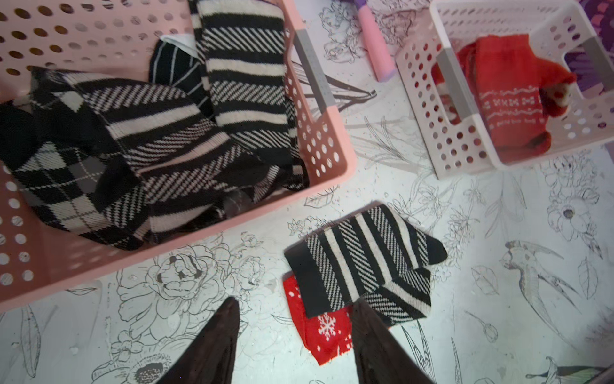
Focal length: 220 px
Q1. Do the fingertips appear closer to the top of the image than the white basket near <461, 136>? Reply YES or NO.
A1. NO

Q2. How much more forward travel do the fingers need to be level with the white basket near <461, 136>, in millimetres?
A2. 200 mm

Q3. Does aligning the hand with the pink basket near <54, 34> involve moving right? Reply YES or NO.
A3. NO

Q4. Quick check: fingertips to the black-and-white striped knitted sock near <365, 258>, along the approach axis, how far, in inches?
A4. 5 in

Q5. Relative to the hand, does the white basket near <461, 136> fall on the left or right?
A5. right

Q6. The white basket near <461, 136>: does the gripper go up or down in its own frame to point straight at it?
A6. up

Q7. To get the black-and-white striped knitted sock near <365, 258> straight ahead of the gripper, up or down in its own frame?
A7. down

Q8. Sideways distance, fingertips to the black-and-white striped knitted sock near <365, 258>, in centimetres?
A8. right 8 cm

